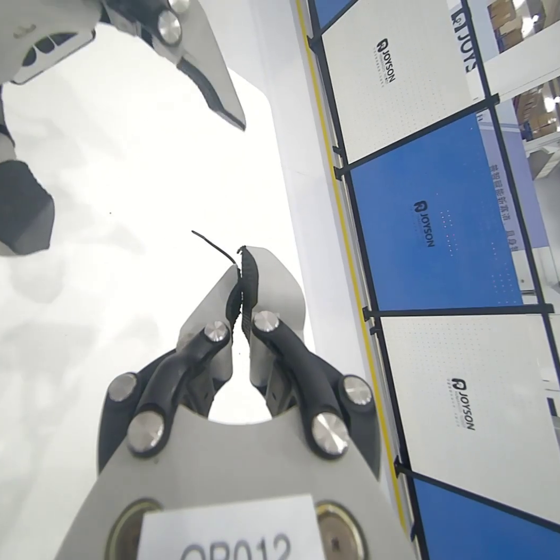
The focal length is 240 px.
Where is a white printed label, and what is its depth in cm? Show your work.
Position in the image: (226, 532)
Endpoints: (141, 528), (317, 528)
Span in the image = 317 - 141 = 176 px
Actual span ≈ 3.2 cm
Depth = focal length * actual span / span in the image = 240 * 3.2 / 176 = 4.4 cm
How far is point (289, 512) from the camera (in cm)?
4.5
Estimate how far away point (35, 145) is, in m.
0.24
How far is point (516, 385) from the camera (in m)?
1.44
